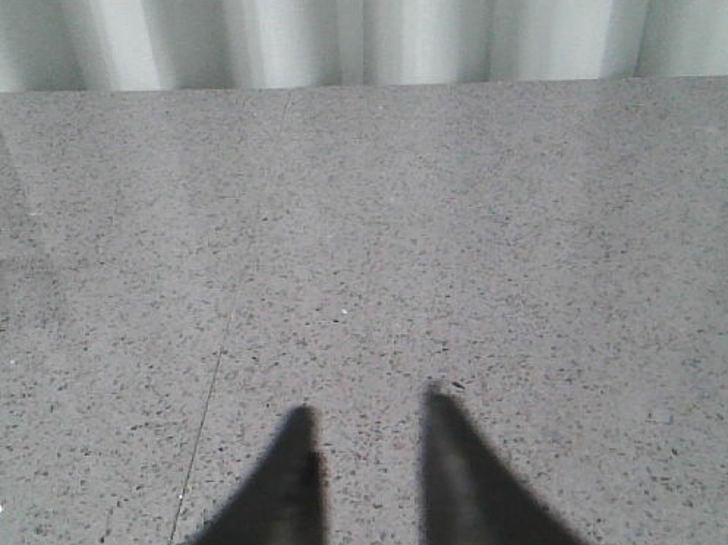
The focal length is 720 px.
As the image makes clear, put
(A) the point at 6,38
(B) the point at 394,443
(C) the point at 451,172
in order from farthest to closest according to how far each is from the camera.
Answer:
1. (A) the point at 6,38
2. (C) the point at 451,172
3. (B) the point at 394,443

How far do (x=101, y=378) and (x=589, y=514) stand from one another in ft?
0.787

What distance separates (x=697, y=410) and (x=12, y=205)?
443mm

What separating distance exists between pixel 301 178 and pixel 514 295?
0.188 meters

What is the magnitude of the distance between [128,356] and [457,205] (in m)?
0.232

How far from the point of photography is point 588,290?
412mm

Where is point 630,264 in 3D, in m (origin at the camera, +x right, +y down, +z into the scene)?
(0.158, -0.005, 0.430)

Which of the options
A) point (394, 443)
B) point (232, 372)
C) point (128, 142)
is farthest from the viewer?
point (128, 142)

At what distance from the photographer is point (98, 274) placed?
43.6 centimetres

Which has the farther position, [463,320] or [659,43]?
[659,43]

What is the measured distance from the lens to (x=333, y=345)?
383mm

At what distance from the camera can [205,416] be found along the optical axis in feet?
1.138

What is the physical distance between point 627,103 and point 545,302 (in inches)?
10.80

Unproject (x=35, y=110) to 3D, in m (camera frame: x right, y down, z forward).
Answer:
(-0.280, -0.138, 0.615)

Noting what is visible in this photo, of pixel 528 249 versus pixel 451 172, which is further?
pixel 451 172

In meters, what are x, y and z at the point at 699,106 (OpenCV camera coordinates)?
(0.272, -0.135, 0.589)

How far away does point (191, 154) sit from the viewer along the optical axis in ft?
1.803

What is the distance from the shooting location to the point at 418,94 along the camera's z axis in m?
0.623

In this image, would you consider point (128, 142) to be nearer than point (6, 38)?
Yes

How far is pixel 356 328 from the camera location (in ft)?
1.289

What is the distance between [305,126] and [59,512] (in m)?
0.357

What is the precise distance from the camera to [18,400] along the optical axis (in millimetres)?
359

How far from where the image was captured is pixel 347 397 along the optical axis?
354 millimetres
